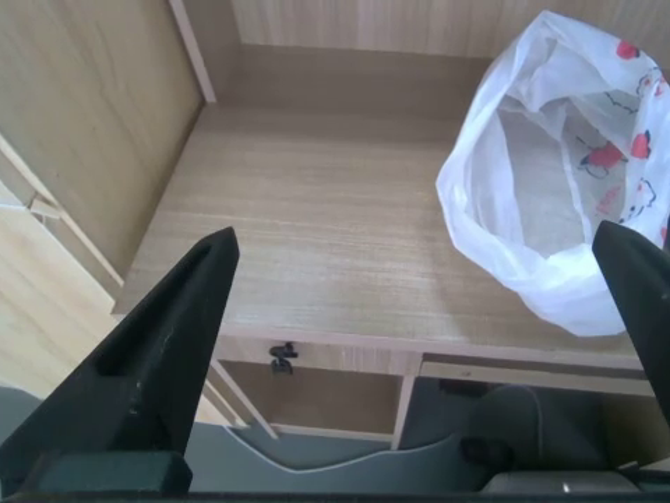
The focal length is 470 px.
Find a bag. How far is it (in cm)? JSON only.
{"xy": [561, 161], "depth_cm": 57.5}
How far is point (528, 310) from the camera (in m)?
0.465
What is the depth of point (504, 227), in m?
0.492
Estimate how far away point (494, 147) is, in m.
0.531
